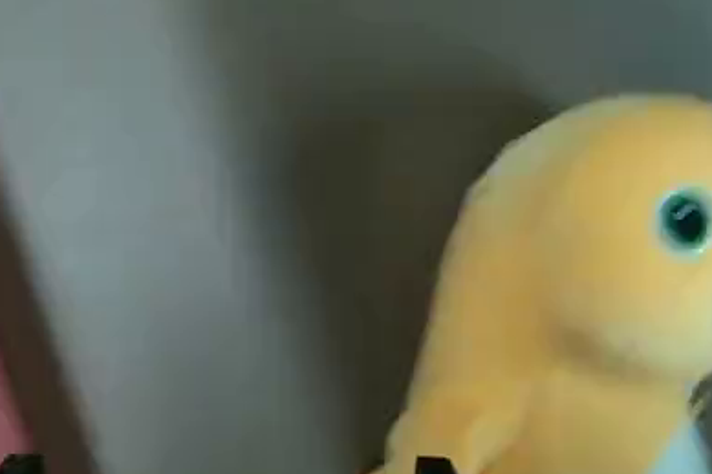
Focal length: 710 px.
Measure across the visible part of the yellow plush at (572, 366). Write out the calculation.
Actual size ≈ 10.9 cm
Opposite edges: (433, 312), (694, 414)
Size in the image = sqrt((694 - 433)^2 + (414 - 312)^2) = 280 px
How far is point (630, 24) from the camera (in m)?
0.318
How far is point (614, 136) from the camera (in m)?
0.251
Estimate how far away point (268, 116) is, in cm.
32.7
